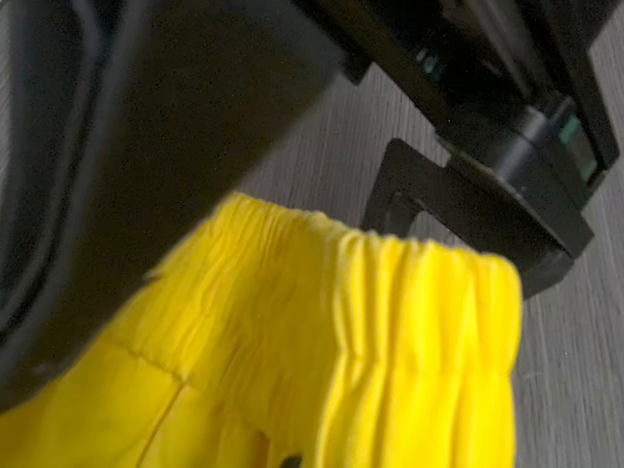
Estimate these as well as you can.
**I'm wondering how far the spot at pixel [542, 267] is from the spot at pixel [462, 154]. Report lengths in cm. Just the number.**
4.0

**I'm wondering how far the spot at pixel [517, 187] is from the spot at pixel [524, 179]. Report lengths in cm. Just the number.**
0.2

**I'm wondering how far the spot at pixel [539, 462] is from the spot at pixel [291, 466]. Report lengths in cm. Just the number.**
12.9

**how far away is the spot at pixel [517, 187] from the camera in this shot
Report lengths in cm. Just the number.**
8.6

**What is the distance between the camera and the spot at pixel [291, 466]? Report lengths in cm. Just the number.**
8.9

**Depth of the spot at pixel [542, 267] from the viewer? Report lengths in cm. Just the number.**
11.0

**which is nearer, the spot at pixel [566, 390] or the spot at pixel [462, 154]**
spot at pixel [462, 154]

